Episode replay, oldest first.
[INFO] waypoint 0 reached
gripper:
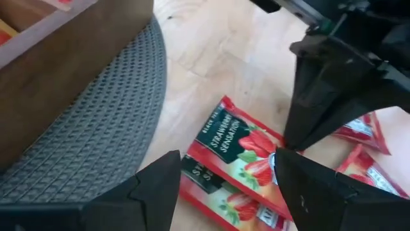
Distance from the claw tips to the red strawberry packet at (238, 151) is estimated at 3 cm.
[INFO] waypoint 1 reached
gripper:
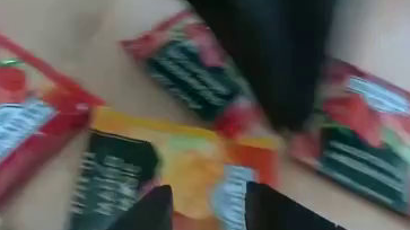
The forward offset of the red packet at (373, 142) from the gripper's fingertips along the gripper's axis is 6 cm.
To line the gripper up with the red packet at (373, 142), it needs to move 8 cm to the right.
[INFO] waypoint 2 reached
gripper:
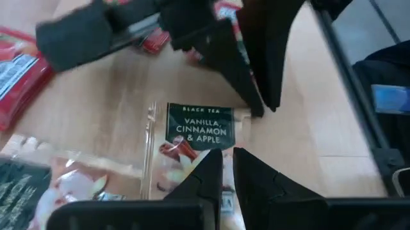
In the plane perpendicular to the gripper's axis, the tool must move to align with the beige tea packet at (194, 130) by 2 cm to the left and 0 cm up.
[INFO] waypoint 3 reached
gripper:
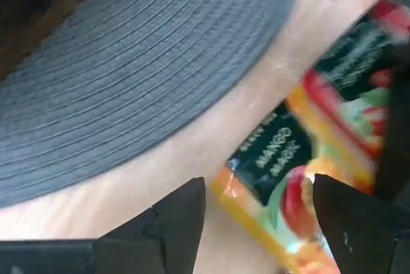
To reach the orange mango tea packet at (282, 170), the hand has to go right.
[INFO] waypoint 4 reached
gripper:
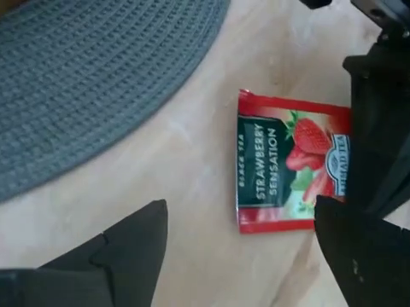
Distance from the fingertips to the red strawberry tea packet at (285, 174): 4 cm.
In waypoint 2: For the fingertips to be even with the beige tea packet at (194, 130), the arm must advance 2 cm.
